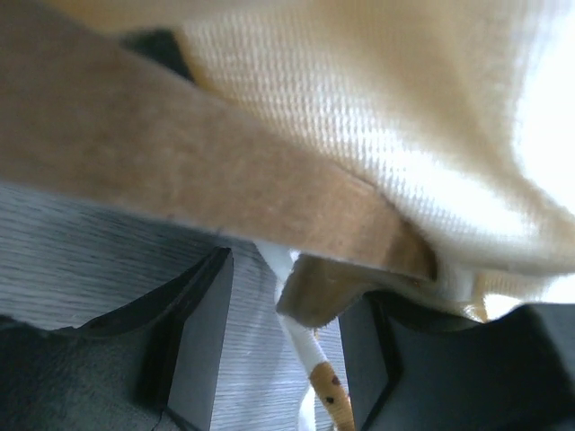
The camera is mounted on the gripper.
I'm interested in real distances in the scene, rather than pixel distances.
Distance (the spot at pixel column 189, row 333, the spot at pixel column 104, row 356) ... 3.9 cm
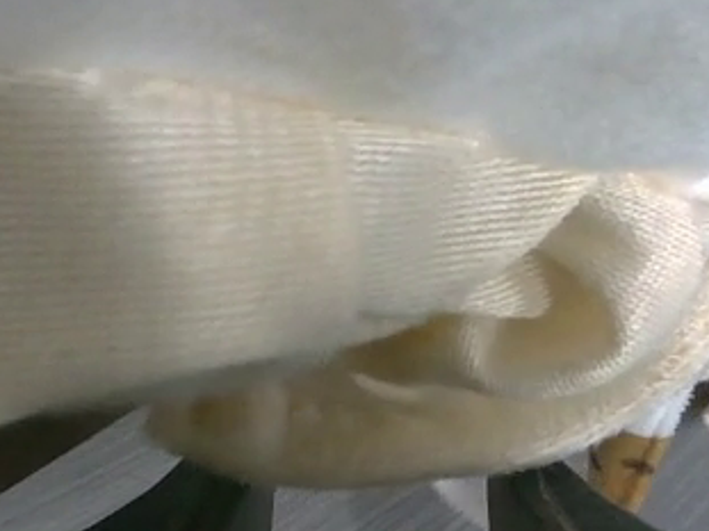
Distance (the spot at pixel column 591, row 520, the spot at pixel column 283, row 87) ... 6.2 cm
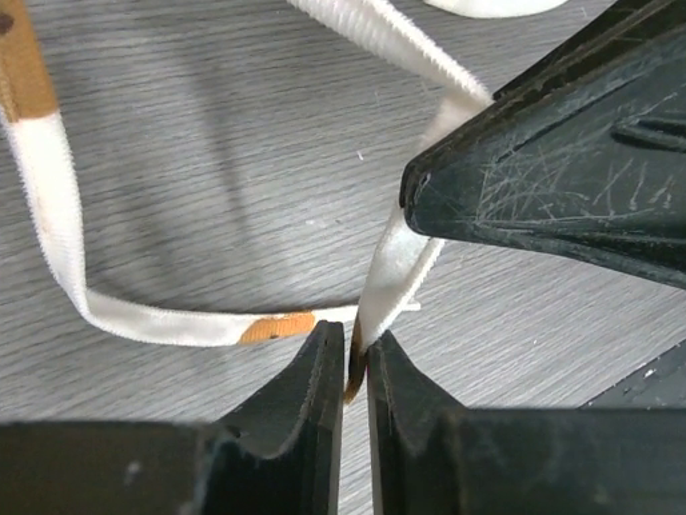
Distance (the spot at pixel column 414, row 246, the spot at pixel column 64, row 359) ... 12.4 cm
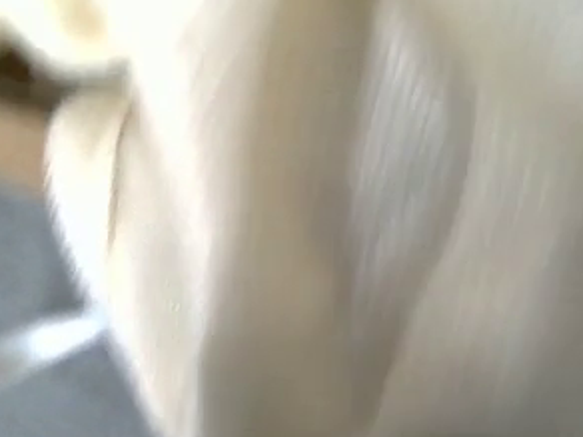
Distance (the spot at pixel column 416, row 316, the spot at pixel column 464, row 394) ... 1.3 cm
